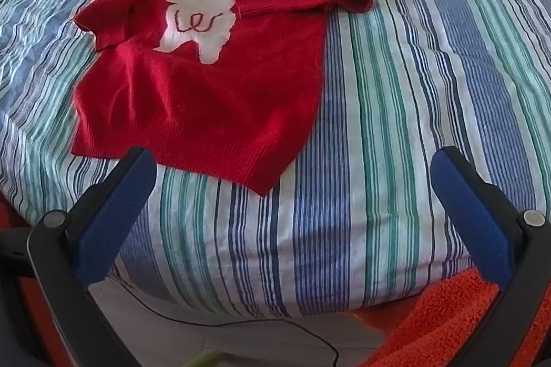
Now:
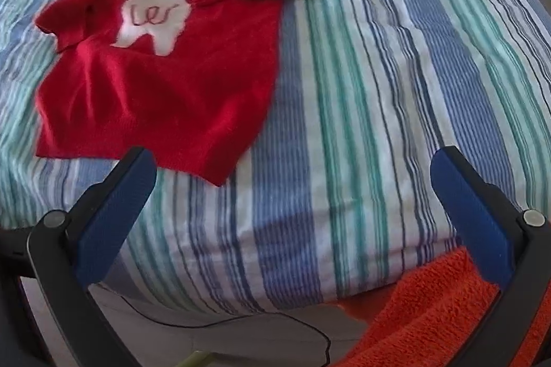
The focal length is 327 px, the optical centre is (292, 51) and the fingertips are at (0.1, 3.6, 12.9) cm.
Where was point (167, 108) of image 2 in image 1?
[213, 116]
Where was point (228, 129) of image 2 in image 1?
[274, 141]
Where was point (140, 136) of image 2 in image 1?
[184, 142]
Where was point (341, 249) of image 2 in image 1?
[374, 260]
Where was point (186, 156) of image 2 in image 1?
[231, 165]
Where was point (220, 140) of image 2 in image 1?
[266, 151]
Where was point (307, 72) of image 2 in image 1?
[350, 89]
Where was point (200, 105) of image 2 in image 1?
[246, 115]
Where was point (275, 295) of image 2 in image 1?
[304, 302]
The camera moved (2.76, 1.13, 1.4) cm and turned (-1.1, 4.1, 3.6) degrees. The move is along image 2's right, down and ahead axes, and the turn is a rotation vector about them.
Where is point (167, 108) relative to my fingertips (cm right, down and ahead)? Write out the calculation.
Match in image 1: (213, 116)
Lens distortion: too large to triangulate
Depth ≈ 34.9 cm
Right of the camera ≈ -14.2 cm
Down from the camera ≈ 6.6 cm
From the fingertips = (right, down, depth) - fingertips = (-14.2, 6.6, 34.9) - (0.1, 3.6, 12.9) = (-14.3, 3.0, 22.0) cm
Between the fingers? no
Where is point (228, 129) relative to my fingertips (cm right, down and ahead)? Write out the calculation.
Match in image 1: (274, 141)
Lens distortion: too large to triangulate
Depth ≈ 32.6 cm
Right of the camera ≈ -6.6 cm
Down from the camera ≈ 8.1 cm
From the fingertips = (right, down, depth) - fingertips = (-6.6, 8.1, 32.6) - (0.1, 3.6, 12.9) = (-6.7, 4.5, 19.7) cm
Between the fingers? no
